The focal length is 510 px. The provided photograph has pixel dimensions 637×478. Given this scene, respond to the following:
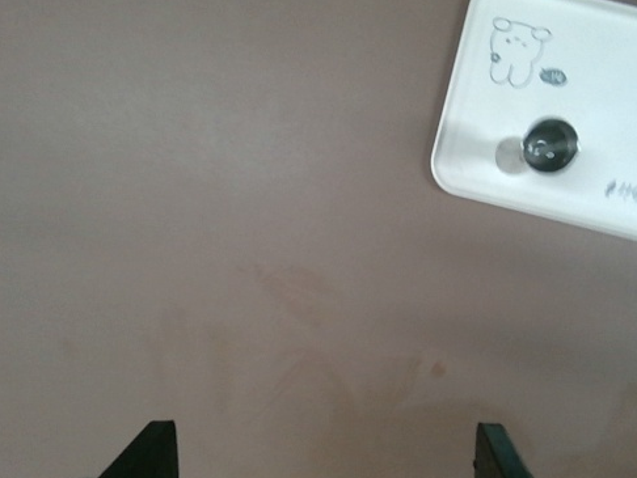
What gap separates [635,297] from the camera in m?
0.526

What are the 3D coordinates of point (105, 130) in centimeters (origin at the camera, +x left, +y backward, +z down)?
(22.8, -56.9, -11.6)

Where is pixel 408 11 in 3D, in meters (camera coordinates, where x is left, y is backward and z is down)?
(-0.093, -0.525, -0.234)

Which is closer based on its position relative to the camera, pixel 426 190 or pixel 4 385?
pixel 426 190

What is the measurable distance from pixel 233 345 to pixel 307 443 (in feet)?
0.468

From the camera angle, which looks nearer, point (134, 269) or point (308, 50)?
point (308, 50)

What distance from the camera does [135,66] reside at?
55.9 cm

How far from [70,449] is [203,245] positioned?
29.8 centimetres

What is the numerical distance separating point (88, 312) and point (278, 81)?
1.095 ft

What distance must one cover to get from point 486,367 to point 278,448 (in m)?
0.258

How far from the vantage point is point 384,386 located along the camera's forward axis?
56.4 centimetres

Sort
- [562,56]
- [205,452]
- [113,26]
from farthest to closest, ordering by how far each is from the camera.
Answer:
[205,452] → [113,26] → [562,56]

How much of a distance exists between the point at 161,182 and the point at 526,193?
1.286ft

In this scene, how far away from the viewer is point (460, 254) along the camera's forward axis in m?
0.542

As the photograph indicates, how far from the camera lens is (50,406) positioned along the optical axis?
607 mm

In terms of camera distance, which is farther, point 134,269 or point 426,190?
point 134,269

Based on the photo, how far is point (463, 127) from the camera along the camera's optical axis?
527mm

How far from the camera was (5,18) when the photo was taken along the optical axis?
568mm

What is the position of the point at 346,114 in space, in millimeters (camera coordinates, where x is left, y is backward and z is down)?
(-30, -541, -131)

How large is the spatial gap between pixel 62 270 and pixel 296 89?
1.083ft

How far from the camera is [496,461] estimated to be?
0.121m

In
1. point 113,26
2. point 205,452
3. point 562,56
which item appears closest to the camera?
point 562,56

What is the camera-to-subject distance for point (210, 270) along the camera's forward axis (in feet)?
1.876
